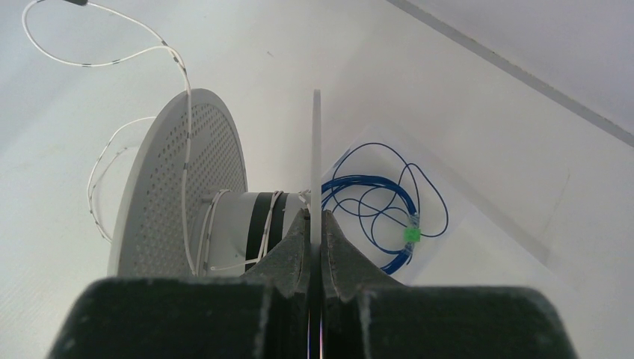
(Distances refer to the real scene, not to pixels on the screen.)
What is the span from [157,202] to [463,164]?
0.39 m

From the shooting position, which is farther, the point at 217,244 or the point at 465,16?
the point at 465,16

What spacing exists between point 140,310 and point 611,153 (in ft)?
1.94

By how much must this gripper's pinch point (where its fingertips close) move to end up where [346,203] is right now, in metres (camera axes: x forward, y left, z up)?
(0.240, -0.034, -0.011)

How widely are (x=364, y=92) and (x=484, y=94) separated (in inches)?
6.74

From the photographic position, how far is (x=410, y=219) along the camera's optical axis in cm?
38.1

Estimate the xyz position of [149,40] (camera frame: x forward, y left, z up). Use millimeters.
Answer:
(432, 230, 189)

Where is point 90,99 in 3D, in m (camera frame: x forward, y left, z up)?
(0.405, 0.291, 0.101)

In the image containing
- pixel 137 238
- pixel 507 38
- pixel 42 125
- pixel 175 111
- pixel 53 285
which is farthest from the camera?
pixel 507 38

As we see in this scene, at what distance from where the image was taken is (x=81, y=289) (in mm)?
350

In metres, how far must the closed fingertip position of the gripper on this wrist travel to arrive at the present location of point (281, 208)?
0.03

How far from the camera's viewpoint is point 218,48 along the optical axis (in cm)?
43.6

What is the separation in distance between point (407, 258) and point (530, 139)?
24.5cm

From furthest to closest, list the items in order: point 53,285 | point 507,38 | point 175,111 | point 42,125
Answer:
point 507,38
point 42,125
point 53,285
point 175,111

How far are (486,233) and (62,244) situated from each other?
49.9cm

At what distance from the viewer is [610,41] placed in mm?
381

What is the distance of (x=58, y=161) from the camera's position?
1.255ft

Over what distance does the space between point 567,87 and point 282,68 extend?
16.04 inches

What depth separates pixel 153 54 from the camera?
42.7cm

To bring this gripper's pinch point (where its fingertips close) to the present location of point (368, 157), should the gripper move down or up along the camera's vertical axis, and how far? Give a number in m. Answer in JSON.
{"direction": "up", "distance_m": 0.045}

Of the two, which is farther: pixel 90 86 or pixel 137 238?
pixel 90 86

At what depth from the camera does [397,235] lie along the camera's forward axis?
384mm

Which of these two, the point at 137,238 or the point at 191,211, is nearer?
the point at 137,238

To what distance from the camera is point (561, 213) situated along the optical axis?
41.3cm

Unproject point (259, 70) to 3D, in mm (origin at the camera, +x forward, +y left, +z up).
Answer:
(432, 82, 146)

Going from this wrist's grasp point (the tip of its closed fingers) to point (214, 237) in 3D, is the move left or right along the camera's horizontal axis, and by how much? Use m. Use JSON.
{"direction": "left", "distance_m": 0.051}

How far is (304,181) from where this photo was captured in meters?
0.40
